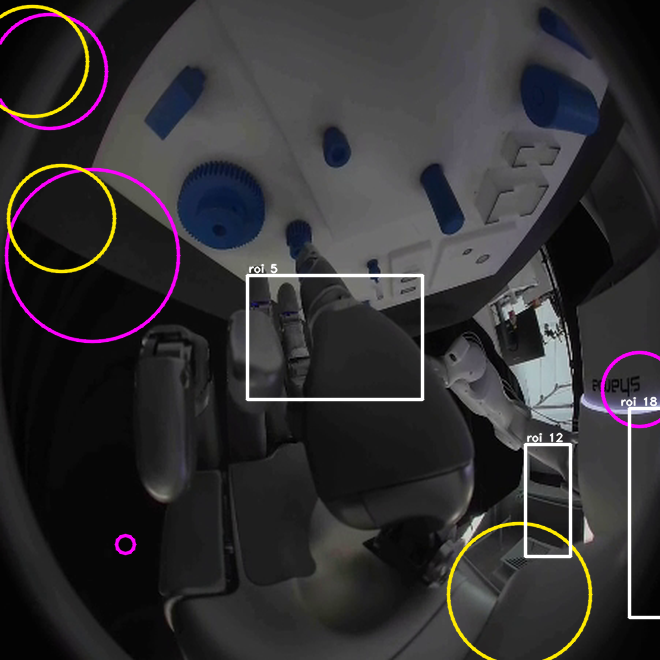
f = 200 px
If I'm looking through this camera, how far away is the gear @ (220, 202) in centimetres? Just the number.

9.9

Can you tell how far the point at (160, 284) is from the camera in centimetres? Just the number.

17.9

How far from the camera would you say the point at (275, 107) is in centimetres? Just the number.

6.4

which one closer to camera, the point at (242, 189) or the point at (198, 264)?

point at (242, 189)

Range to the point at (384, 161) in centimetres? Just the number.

9.8

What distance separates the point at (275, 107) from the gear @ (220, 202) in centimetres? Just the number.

5.7

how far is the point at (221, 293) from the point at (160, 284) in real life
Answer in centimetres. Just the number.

8.0

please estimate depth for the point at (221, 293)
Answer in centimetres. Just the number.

22.7

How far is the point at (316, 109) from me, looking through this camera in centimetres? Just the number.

6.8

